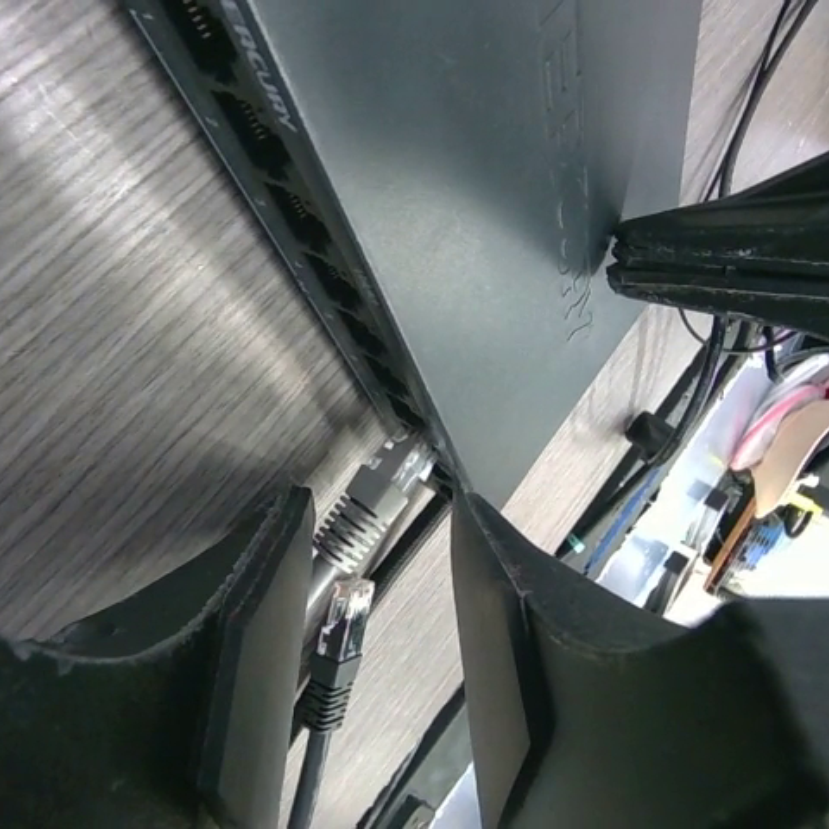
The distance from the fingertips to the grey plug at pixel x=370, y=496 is 0.7 centimetres.
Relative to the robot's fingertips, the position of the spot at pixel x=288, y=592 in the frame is lower.
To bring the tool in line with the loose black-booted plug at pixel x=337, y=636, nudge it left.
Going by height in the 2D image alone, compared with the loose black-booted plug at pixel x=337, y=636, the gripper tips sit higher.
